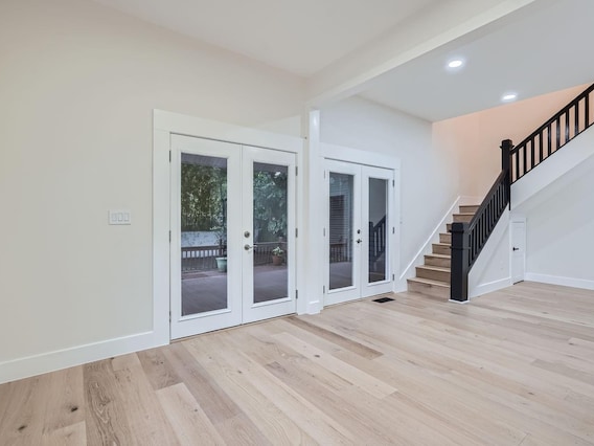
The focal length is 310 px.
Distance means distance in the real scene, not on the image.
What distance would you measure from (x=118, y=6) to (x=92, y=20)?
0.83ft

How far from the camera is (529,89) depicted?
13.7ft

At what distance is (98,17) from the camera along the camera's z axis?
2783 millimetres

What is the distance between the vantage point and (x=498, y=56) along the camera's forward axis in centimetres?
332

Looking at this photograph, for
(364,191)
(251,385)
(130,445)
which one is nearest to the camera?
(130,445)

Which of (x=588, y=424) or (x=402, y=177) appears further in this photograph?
(x=402, y=177)

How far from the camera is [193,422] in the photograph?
192 centimetres

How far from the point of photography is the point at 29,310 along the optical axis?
2.54 metres

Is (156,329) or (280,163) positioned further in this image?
(280,163)

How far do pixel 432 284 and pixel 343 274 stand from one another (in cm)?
157

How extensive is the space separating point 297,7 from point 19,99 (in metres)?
2.33

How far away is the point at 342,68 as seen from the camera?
3513 mm

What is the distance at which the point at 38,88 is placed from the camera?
2.55 meters

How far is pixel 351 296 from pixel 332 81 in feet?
9.73

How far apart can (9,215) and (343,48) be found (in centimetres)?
333

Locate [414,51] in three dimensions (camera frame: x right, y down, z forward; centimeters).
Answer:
(104, -151, 274)

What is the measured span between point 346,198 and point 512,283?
12.5ft

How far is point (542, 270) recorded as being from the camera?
592cm

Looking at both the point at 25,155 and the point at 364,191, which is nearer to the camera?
the point at 25,155

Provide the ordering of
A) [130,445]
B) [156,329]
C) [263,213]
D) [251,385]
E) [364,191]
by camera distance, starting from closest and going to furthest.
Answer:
1. [130,445]
2. [251,385]
3. [156,329]
4. [263,213]
5. [364,191]

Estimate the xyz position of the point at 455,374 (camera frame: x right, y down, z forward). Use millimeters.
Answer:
(1260, 1199, 2455)

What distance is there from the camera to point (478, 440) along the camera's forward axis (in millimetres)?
1710

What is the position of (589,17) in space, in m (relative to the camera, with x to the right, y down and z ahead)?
(2.56, -1.79, 2.67)
